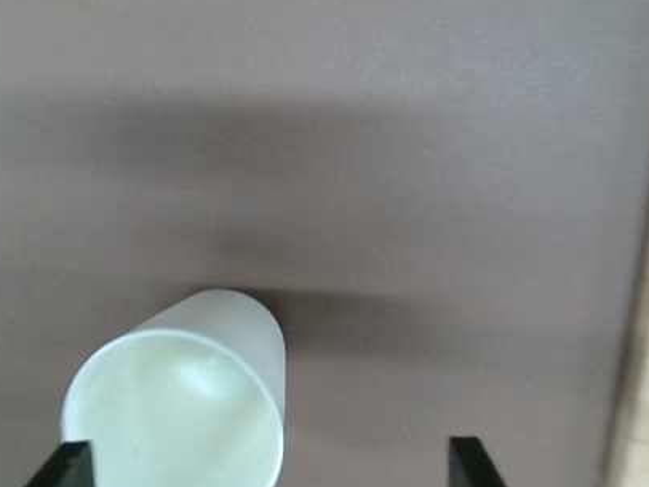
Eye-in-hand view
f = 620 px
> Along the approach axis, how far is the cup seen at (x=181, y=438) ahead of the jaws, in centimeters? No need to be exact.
About 9 cm, forward only.
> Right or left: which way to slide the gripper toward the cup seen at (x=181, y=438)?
For the cup seen at (x=181, y=438), it's left.
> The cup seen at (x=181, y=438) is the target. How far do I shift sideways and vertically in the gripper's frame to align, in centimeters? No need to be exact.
Shift 4 cm left and 4 cm down.
